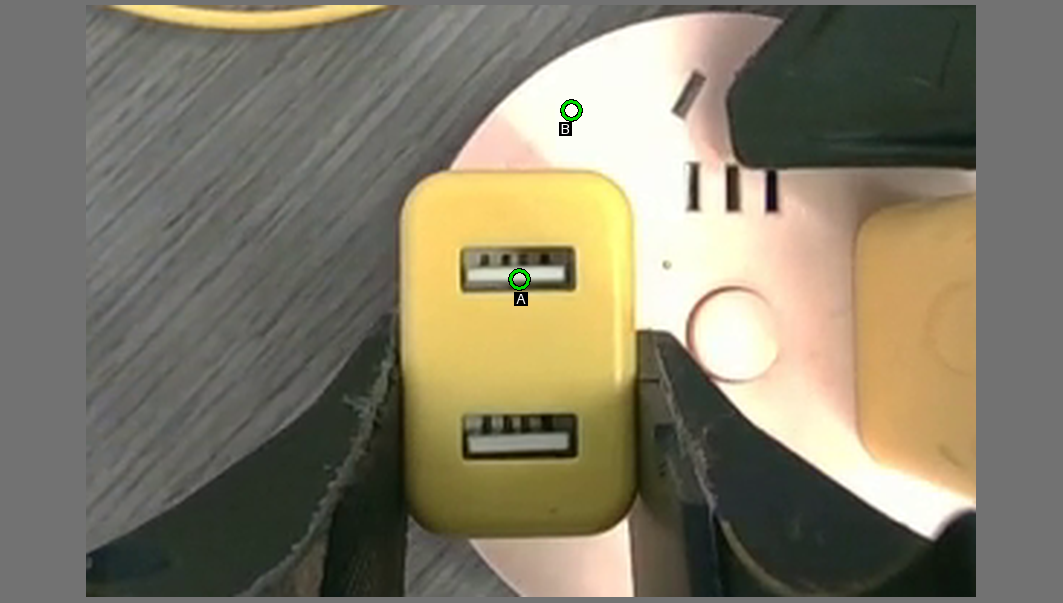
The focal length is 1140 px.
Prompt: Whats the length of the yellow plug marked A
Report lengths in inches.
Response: 1.6

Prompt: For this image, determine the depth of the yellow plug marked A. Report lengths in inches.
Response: 5.0

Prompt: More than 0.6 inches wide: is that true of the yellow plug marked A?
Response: Yep.

